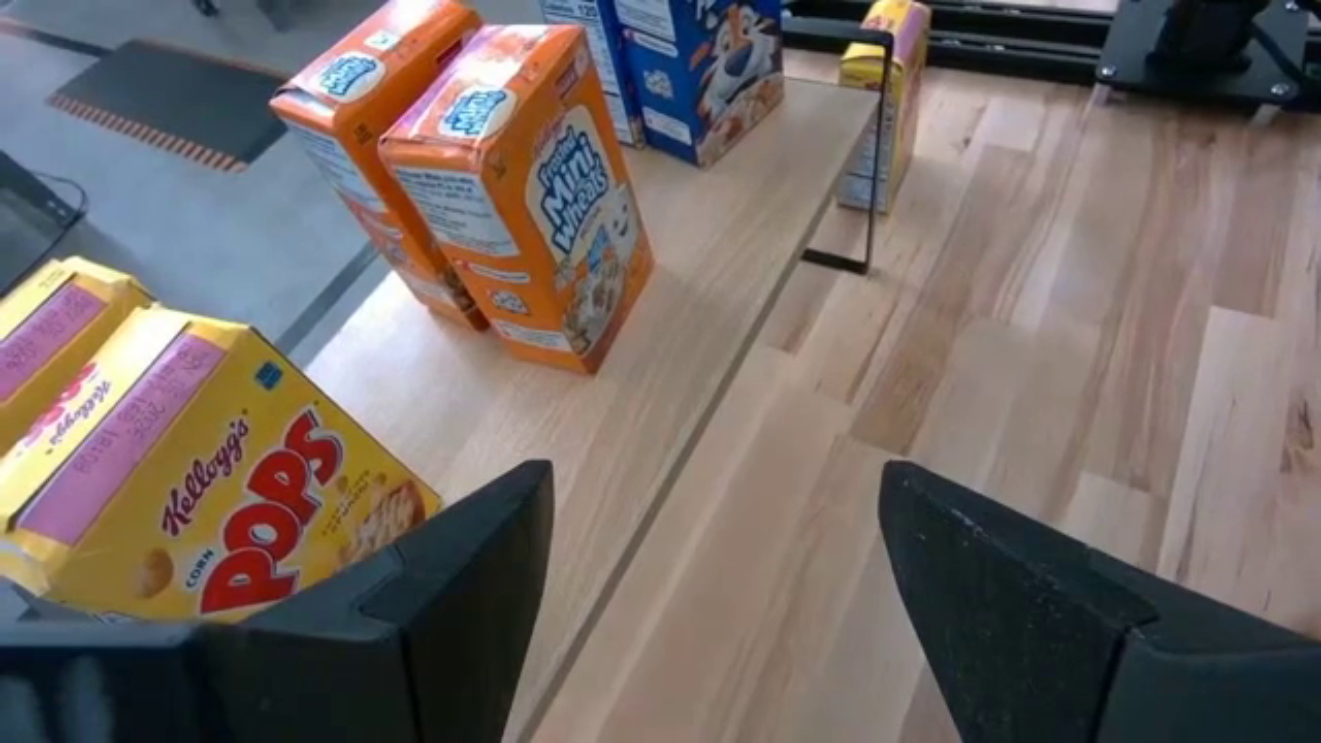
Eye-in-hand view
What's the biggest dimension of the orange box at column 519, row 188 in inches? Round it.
Tip to tip, the orange box at column 519, row 188 measures about 5 inches.
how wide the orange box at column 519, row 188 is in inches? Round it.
A gripper closing on the orange box at column 519, row 188 needs an opening of about 3 inches.
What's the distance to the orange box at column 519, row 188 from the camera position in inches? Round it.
The depth of the orange box at column 519, row 188 is 9 inches.
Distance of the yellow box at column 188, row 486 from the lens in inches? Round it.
The scene depth at the yellow box at column 188, row 486 is 7 inches.
